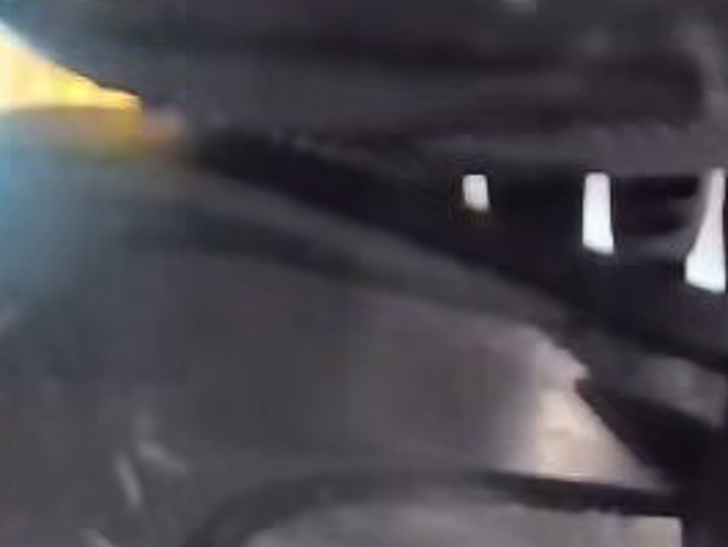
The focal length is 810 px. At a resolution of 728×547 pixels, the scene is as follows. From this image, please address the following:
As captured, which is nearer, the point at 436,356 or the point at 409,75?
the point at 409,75

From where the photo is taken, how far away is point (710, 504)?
6.9 cm

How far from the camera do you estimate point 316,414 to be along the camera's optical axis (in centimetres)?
11.8

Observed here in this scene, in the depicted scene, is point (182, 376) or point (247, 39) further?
point (182, 376)

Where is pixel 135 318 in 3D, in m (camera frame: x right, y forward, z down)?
(-0.031, 0.126, 0.007)

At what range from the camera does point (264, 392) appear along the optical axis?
0.394 feet

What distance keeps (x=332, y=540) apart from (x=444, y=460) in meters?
0.024

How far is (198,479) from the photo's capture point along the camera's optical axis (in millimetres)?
130

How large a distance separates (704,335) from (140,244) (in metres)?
0.076

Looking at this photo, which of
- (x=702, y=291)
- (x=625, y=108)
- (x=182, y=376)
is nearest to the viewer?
(x=625, y=108)

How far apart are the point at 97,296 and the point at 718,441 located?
89 mm

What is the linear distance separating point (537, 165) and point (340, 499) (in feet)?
0.204

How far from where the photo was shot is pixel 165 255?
0.122m

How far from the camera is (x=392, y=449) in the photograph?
115 mm

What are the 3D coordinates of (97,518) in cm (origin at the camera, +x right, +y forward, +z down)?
(-4.0, 13.7, 3.8)

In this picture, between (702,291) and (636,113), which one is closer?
(636,113)

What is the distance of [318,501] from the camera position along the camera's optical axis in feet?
0.400

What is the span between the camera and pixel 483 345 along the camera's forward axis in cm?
10.7

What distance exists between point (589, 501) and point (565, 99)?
0.225ft

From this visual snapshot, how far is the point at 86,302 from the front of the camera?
127mm

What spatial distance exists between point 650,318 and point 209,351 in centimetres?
6.3

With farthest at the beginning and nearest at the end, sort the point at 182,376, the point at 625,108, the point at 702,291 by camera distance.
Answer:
the point at 182,376
the point at 702,291
the point at 625,108

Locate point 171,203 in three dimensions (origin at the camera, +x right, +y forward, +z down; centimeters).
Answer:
(-2.3, 11.4, -0.8)
